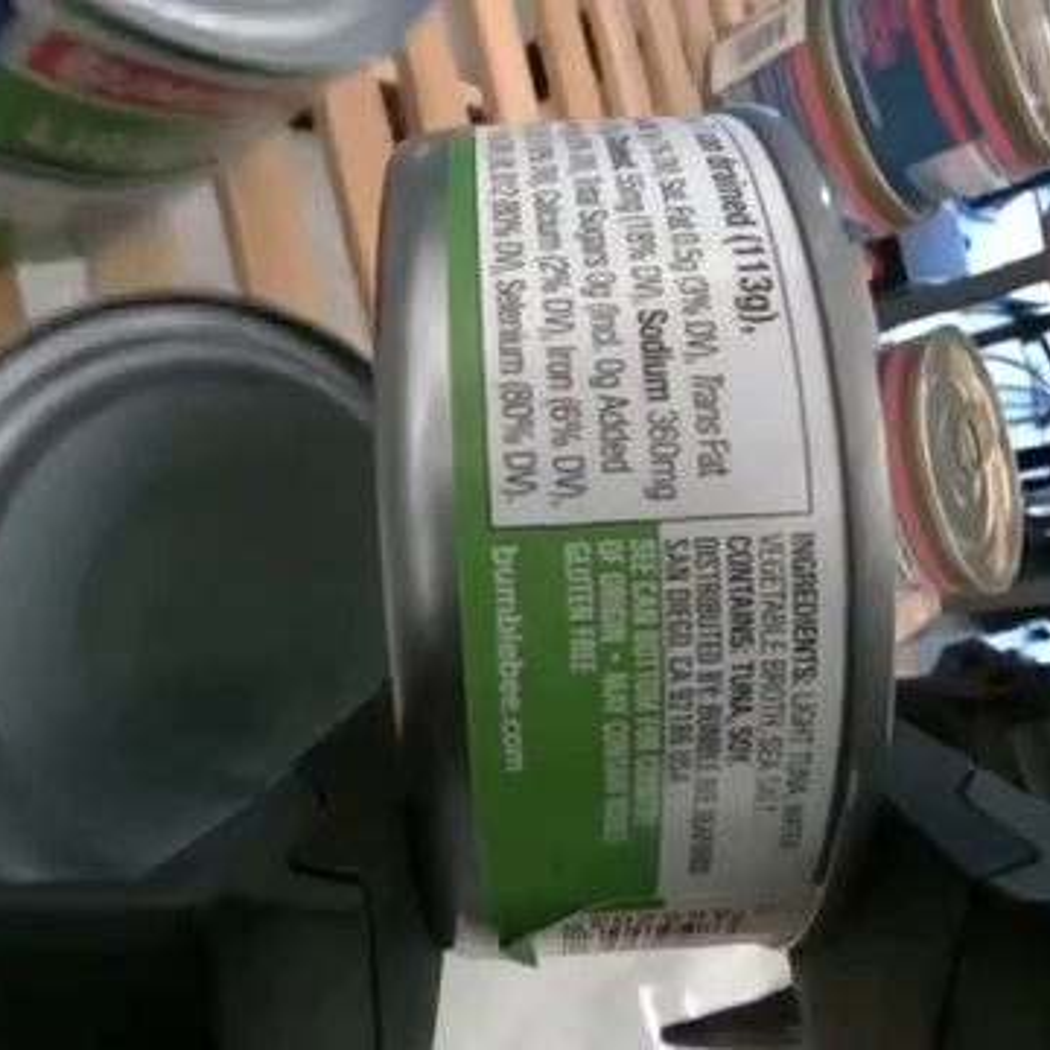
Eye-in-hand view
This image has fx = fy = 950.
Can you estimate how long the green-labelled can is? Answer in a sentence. The overall length of the green-labelled can works out to 67 mm.
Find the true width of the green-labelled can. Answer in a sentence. The green-labelled can is roughly 35 mm across.
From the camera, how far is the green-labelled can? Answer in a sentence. The image puts the green-labelled can at a depth of 64 mm.
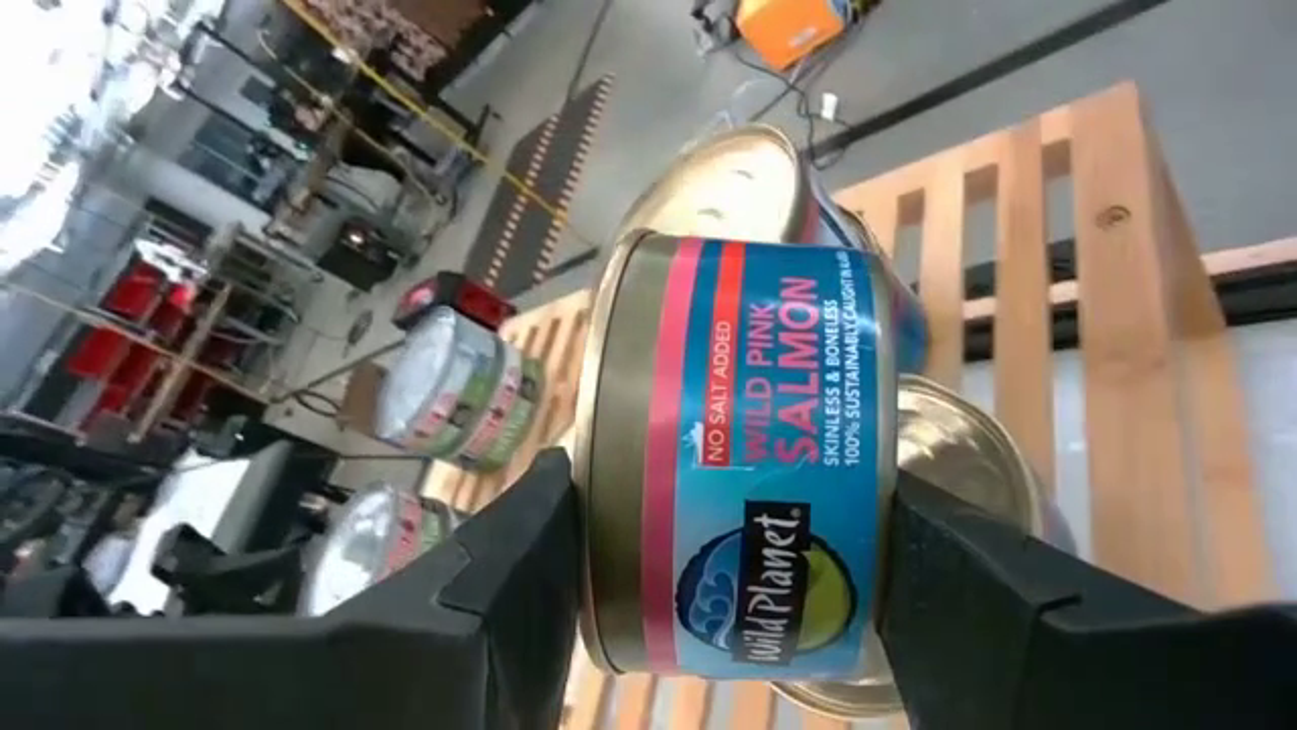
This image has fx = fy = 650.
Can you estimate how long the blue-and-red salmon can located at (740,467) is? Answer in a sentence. The overall length of the blue-and-red salmon can located at (740,467) works out to 67 mm.
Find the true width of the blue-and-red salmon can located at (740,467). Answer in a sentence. The blue-and-red salmon can located at (740,467) is roughly 42 mm across.
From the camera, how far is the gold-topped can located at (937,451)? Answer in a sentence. The image puts the gold-topped can located at (937,451) at a depth of 155 mm.
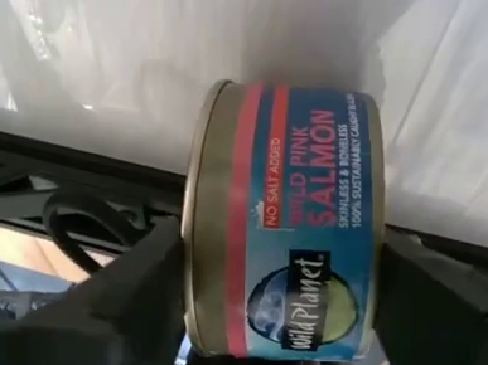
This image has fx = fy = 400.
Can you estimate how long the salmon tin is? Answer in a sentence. The overall length of the salmon tin works out to 69 mm.
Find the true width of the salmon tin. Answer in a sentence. The salmon tin is roughly 45 mm across.
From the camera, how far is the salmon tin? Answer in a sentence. The image puts the salmon tin at a depth of 90 mm.
